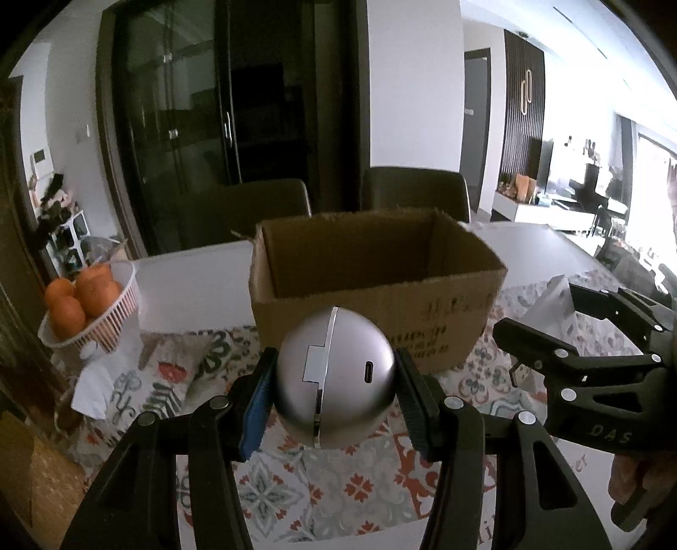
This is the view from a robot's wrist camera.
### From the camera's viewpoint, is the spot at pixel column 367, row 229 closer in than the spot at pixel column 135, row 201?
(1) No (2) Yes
2

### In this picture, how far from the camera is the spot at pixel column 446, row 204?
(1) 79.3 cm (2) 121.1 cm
1

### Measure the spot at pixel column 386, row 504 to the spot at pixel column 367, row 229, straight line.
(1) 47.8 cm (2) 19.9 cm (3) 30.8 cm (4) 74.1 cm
3

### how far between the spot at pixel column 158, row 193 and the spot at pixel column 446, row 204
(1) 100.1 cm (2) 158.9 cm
2

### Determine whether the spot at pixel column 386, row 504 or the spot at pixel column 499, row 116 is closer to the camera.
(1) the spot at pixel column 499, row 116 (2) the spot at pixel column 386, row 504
2

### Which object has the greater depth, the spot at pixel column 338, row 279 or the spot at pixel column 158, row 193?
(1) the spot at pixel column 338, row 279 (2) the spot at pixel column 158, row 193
2

